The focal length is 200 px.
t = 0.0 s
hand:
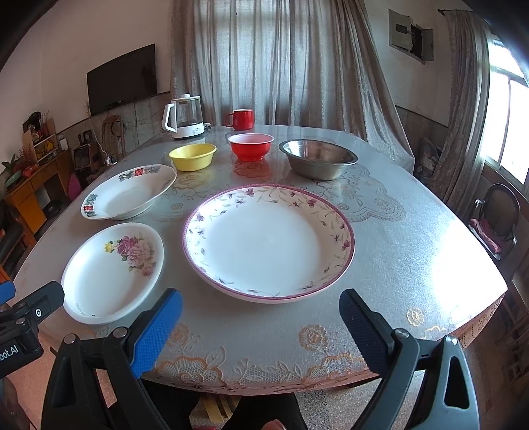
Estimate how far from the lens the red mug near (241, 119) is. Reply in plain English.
Estimated at 733mm.

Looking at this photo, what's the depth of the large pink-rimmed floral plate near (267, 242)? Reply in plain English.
About 251mm.

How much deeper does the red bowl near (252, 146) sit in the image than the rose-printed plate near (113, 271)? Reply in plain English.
235mm behind.

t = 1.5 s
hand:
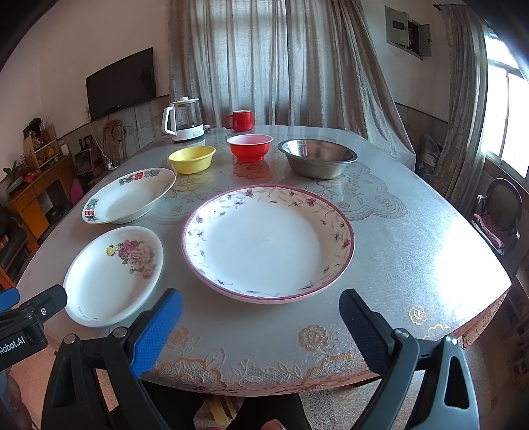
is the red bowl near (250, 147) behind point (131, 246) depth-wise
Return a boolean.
true

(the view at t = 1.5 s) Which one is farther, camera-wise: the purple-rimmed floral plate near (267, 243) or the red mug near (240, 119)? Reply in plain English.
That's the red mug.

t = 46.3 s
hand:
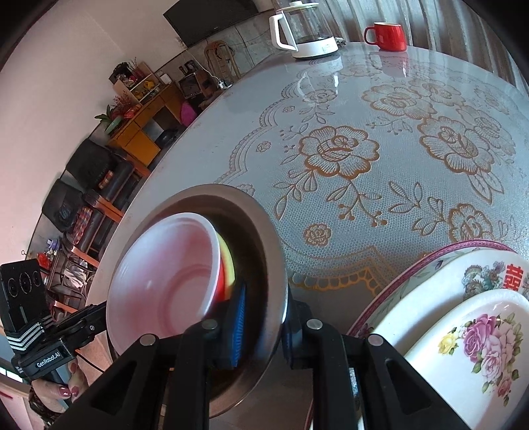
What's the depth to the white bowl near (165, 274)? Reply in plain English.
I'd estimate 159mm.

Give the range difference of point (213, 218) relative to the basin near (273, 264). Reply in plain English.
46mm more distance.

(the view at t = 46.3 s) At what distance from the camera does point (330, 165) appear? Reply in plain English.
Approximately 185mm.

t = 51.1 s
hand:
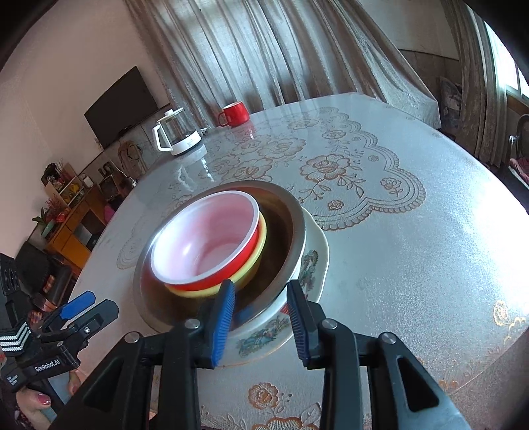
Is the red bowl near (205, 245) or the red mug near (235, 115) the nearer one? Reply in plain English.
Going with the red bowl.

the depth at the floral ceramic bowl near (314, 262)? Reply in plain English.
I'd estimate 162mm.

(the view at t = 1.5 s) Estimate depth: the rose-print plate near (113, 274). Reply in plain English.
It's about 203mm away.

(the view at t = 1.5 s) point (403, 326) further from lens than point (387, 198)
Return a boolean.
false

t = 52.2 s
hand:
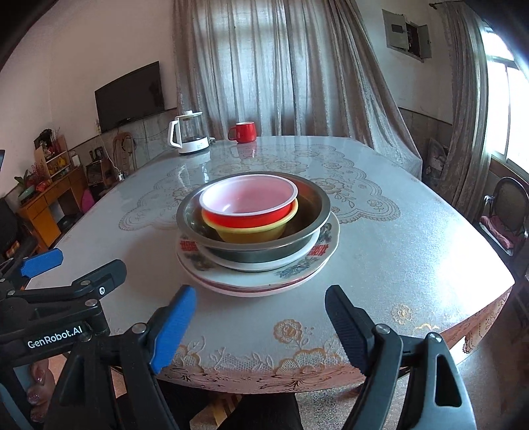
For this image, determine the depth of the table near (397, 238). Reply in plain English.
Roughly 261mm from the viewpoint.

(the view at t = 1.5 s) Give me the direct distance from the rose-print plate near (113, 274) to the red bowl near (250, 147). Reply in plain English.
It's about 376mm.

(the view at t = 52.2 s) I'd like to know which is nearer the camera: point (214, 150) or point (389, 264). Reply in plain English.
Pretty sure it's point (389, 264).

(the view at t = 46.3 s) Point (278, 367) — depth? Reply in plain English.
119mm, roughly.

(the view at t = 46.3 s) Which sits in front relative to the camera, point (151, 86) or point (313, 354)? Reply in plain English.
The nearer one is point (313, 354).

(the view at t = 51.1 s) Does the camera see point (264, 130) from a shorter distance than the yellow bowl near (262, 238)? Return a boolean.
false

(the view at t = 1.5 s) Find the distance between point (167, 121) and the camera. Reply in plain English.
Depth: 611mm.

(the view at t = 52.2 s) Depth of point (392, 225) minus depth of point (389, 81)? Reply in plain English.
Roughly -1179mm.

